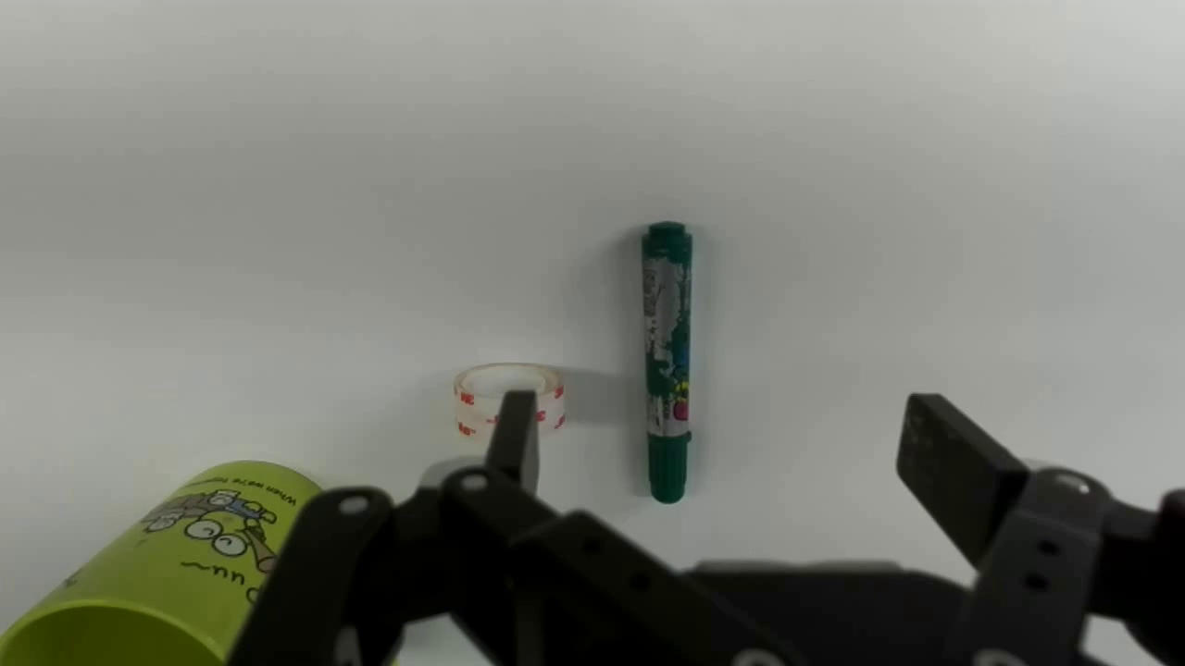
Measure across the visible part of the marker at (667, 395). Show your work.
Real size: about 12.1 cm
Edge pixels: (667, 222), (667, 502)
Apparent size = 502 - 222 = 280 px
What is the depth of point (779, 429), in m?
0.298
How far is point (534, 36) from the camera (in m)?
0.250
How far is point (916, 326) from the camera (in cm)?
28.5
